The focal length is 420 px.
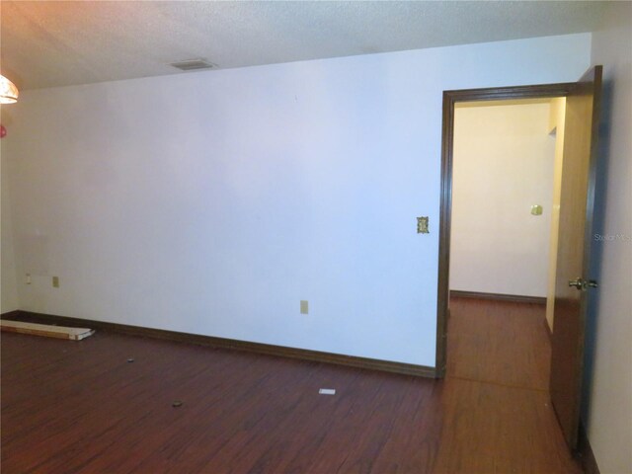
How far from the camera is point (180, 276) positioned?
12.7ft

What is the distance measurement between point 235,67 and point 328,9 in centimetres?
136

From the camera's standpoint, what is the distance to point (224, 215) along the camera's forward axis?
3613mm

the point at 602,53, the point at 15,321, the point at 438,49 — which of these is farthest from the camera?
the point at 15,321

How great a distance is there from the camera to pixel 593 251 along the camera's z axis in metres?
2.23

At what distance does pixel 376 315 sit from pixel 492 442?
1.17 metres

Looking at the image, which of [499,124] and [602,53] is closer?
[602,53]

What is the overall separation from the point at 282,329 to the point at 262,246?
0.72 m

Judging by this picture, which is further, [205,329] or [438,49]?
[205,329]

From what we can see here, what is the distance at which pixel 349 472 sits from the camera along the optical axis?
208cm

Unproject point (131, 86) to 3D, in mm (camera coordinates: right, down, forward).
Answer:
(-1672, -1367, 3783)

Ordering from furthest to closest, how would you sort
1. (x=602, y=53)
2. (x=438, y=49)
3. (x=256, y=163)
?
(x=256, y=163)
(x=438, y=49)
(x=602, y=53)

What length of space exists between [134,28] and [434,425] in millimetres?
2981

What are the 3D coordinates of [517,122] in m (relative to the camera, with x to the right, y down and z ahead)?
(2.41, -1.36, 4.96)

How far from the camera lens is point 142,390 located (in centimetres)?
295

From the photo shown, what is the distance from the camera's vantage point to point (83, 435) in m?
2.40

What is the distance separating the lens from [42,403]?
2760 millimetres

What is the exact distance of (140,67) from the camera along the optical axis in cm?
338

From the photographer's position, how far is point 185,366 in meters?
3.34

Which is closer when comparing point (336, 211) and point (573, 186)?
point (573, 186)

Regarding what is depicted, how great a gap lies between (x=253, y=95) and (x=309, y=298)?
1.72m

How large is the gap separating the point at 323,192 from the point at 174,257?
1.58 metres

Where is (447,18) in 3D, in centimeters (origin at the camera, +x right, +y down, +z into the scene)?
(74, -123, 234)
